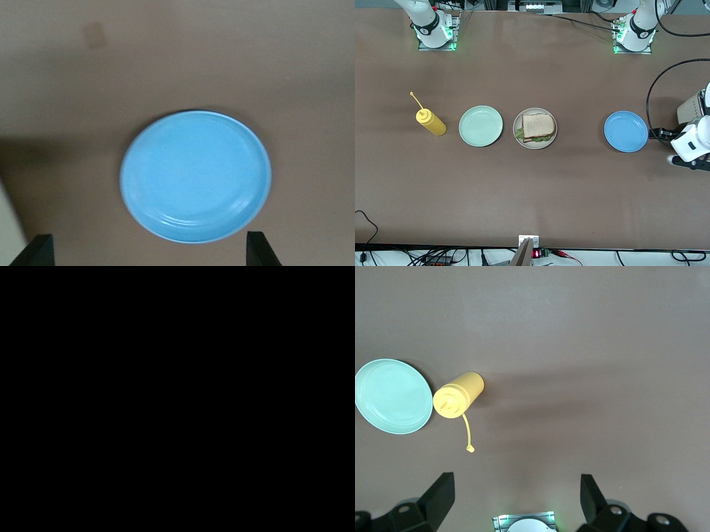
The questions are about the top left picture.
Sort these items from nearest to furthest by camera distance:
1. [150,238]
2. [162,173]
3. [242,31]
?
1. [242,31]
2. [162,173]
3. [150,238]

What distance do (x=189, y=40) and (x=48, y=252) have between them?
0.306 meters

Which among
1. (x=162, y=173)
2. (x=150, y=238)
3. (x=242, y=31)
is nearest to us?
(x=242, y=31)

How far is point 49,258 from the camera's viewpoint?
15.0 centimetres

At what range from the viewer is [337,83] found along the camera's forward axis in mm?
424

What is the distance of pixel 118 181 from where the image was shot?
1.504ft

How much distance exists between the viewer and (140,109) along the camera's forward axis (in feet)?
1.384

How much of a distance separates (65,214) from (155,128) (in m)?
0.191

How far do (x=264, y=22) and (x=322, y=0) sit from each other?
74 mm

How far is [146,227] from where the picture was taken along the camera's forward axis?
1.500 ft

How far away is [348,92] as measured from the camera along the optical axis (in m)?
0.430

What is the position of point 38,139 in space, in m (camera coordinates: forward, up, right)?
(0.429, -0.009, -0.184)

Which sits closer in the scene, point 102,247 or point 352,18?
point 352,18

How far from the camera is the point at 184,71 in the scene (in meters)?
0.407

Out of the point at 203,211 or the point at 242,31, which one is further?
the point at 203,211

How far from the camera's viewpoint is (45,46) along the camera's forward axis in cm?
38.6

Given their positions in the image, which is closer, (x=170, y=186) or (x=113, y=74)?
(x=113, y=74)

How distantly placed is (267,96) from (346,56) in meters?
0.111

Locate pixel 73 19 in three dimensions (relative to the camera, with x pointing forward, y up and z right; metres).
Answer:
(0.377, 0.134, -0.124)

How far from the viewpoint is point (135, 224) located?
485 millimetres

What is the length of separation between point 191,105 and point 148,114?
5.7cm

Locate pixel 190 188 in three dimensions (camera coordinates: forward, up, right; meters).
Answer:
(0.461, -0.077, 0.017)

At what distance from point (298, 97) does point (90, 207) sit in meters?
0.326
